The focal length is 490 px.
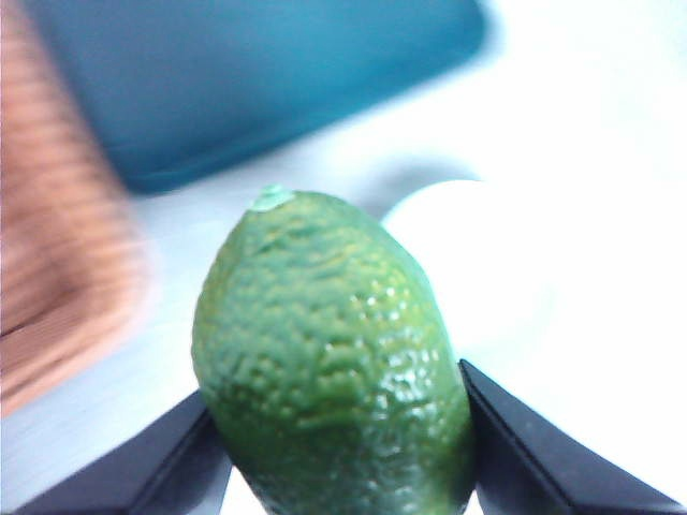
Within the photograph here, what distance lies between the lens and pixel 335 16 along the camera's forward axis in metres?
0.315

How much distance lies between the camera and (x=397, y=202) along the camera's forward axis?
0.320 m

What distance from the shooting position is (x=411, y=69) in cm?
32.5

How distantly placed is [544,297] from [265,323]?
300mm

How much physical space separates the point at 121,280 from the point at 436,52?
245 mm

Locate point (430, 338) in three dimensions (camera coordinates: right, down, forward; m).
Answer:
(0.014, 0.014, 0.087)

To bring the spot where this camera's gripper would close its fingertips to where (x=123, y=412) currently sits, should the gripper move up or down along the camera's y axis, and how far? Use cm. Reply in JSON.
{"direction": "down", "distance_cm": 5.7}

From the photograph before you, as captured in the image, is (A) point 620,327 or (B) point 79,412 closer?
(B) point 79,412

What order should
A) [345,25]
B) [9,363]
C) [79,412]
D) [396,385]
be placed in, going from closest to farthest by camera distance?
1. [396,385]
2. [9,363]
3. [79,412]
4. [345,25]

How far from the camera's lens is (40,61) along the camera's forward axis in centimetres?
27.0

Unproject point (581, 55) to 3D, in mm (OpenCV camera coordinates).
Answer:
(169, -149, 360)

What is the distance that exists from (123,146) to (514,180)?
0.251 m

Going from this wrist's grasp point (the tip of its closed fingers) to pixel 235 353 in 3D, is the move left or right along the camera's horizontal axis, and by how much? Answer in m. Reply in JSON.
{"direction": "left", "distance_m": 0.020}

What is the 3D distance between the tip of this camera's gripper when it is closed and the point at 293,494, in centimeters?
4.0

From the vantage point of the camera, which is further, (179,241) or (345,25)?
(345,25)

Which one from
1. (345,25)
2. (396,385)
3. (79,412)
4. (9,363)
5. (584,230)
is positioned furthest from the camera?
(584,230)

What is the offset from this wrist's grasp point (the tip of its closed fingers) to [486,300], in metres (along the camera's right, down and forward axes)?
(0.090, -0.001, 0.206)

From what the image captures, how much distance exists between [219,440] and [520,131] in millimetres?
312

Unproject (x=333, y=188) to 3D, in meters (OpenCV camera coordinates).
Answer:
(-0.012, -0.045, 0.311)

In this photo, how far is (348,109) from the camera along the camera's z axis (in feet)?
1.027

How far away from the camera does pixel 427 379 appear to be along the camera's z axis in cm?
8.4

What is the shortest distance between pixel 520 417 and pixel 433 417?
0.061ft

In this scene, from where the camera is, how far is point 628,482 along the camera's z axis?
7.1cm

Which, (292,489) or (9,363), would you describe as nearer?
(292,489)

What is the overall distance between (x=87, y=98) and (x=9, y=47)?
50 millimetres

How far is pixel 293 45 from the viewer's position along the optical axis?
12.10 inches

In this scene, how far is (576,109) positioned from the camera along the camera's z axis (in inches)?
14.03
